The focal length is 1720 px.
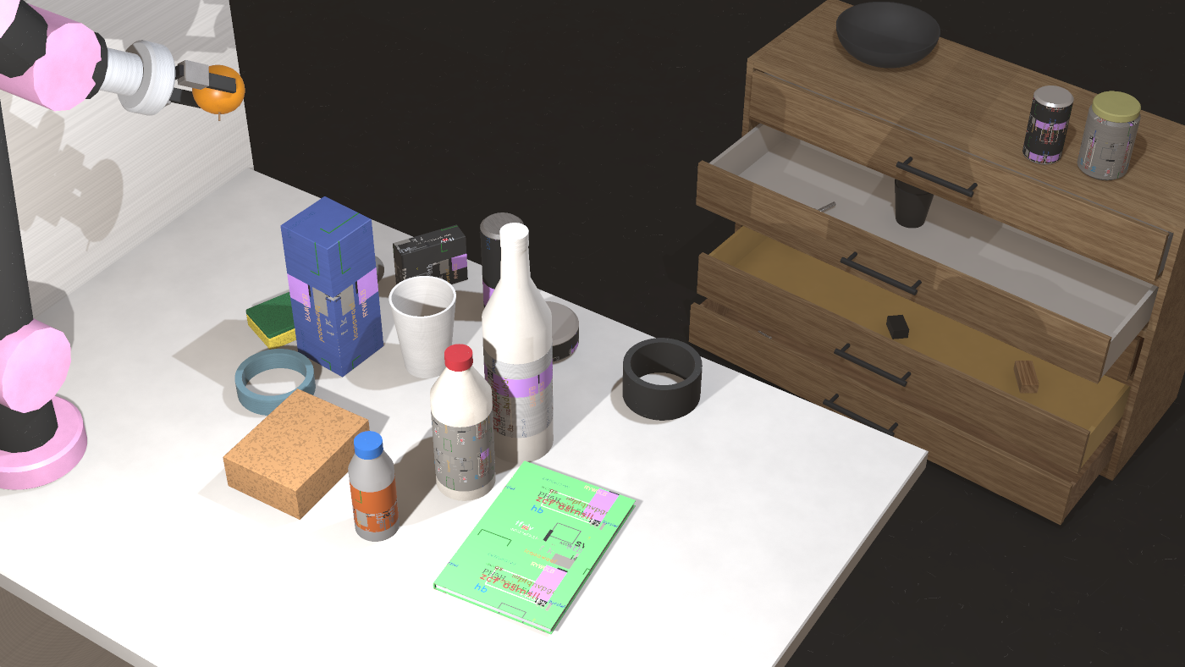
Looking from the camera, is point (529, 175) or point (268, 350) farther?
point (529, 175)

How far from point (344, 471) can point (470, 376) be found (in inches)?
8.55

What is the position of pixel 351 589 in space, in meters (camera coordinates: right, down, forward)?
(-0.254, 0.270, 1.811)

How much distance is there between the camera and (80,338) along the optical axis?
2.119 metres

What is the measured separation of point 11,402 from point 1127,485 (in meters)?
2.102

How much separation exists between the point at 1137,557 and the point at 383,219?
1.734 m

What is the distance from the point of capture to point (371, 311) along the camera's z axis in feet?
6.751

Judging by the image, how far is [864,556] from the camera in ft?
9.950

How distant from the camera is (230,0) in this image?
4.519 meters

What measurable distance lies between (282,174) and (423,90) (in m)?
0.466

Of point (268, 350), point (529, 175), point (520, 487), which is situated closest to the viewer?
point (520, 487)

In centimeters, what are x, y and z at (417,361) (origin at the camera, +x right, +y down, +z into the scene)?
(-20.8, 3.3, 204.4)

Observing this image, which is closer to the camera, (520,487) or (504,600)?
(504,600)

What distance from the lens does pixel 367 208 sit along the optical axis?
381.6cm

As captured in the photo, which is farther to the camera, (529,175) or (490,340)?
(529,175)

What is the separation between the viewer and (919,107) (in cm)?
308.1

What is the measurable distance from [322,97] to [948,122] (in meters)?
1.713

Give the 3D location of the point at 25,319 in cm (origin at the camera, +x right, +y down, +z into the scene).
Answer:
(-60.3, -1.5, 183.0)

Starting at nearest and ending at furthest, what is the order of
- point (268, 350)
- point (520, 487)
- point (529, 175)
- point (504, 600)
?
point (504, 600) → point (520, 487) → point (268, 350) → point (529, 175)

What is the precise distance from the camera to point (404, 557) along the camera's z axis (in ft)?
6.055

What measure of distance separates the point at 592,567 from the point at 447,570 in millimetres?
155

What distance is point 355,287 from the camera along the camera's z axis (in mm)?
2012

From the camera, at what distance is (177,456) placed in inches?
77.22
